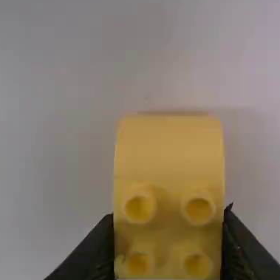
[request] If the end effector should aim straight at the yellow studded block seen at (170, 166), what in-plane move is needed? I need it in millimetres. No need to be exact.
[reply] 0 millimeters right and 25 millimeters up, roughly.
